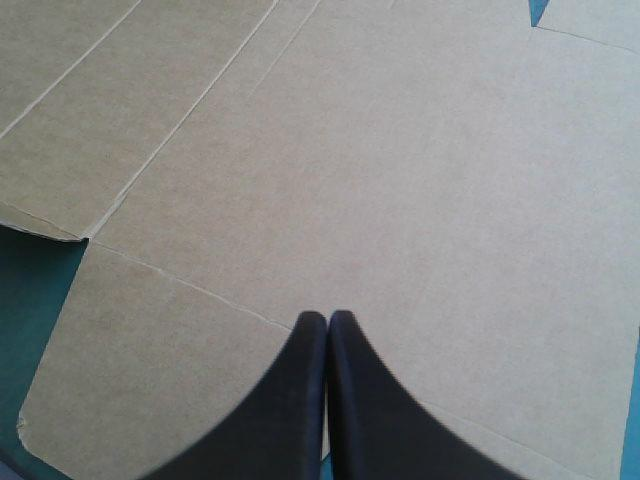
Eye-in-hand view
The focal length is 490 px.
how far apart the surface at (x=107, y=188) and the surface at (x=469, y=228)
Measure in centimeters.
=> approximately 21.2 cm
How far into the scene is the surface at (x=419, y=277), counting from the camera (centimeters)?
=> approximately 26.3 cm
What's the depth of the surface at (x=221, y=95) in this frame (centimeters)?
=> approximately 33.2 cm
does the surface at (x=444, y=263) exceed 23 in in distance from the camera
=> no
